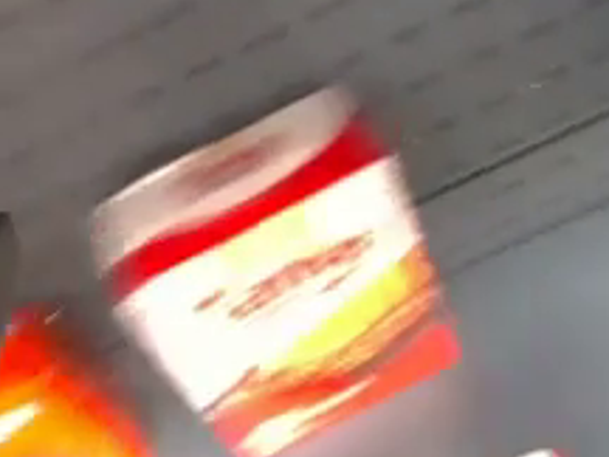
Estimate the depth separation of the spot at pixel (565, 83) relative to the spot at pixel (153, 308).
roughly 66 mm

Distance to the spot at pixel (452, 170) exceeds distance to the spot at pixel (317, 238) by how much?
roughly 78 mm

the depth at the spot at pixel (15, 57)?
roughly 327 mm

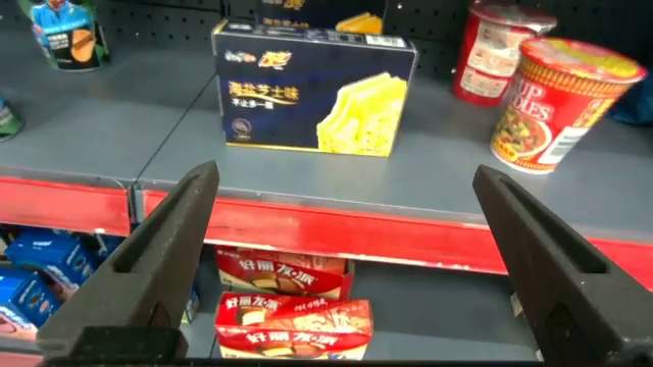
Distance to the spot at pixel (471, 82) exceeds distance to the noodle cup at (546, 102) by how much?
roughly 141 mm

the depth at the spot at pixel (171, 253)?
roughly 84 mm

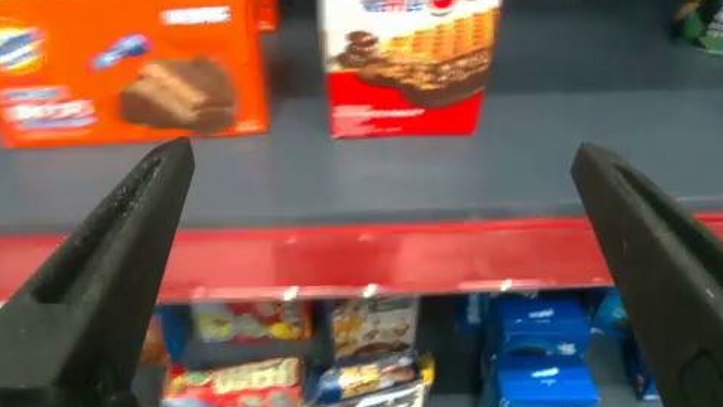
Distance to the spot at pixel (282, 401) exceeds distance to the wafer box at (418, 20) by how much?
roughly 296 mm

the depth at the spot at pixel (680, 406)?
roughly 85 mm

